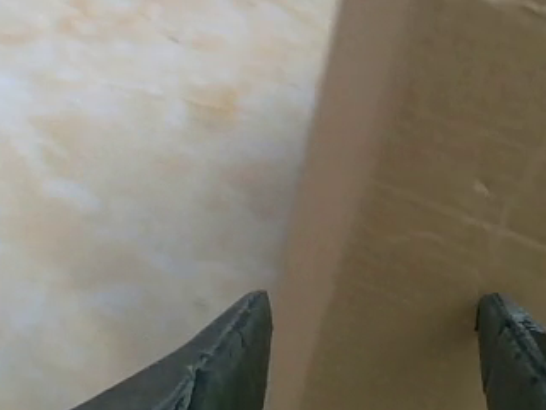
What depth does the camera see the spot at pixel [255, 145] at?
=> Depth: 15.2 in.
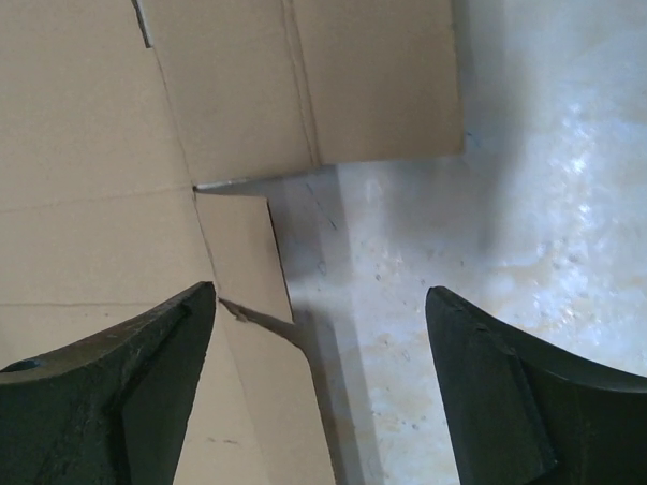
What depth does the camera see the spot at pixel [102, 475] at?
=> Depth: 3.0 in.
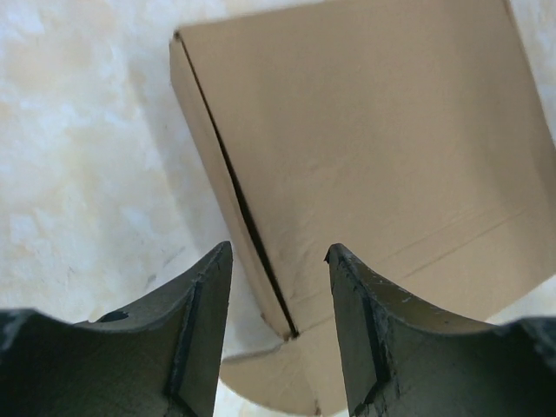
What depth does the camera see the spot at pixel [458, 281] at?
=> Depth: 9.0 in.
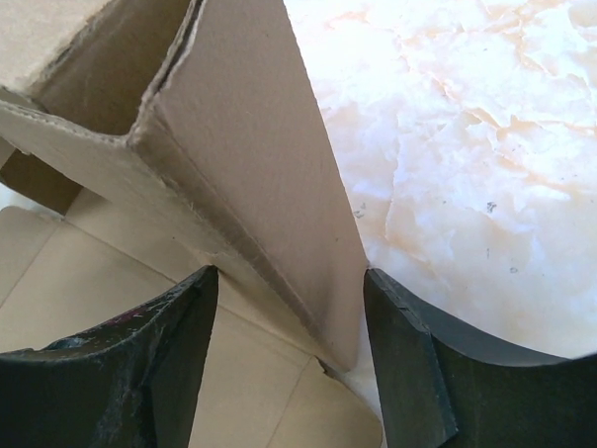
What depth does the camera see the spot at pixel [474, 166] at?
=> Depth: 8.9 in.
